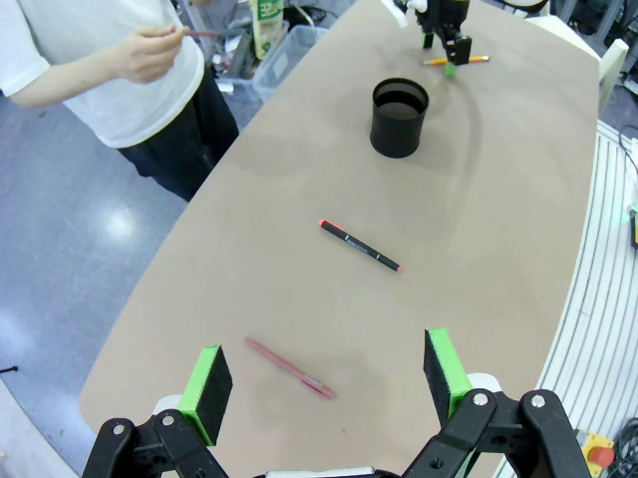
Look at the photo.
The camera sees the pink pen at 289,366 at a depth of 46.5 cm.
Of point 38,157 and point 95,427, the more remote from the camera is point 38,157.
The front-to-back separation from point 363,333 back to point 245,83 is 116.6 cm.
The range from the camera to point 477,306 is 47.4 cm.
